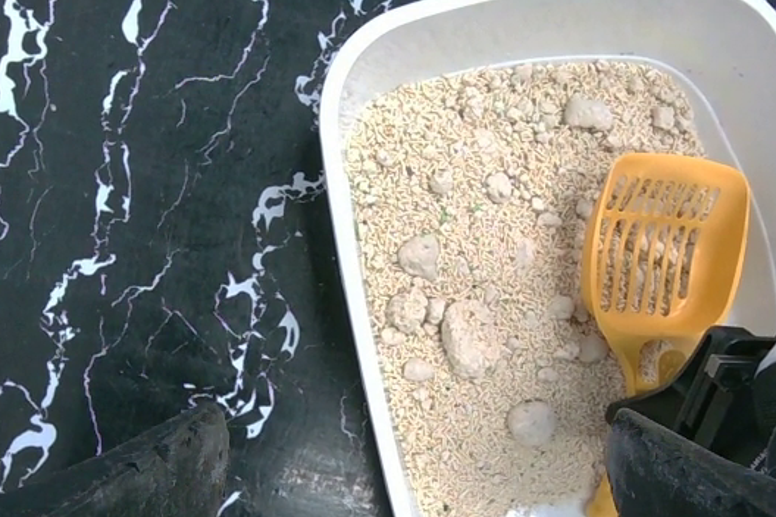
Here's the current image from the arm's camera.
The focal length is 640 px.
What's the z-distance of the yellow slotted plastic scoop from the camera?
It's 37.7 centimeters away.
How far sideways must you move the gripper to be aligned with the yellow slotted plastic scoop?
Something like 14.7 centimeters right.
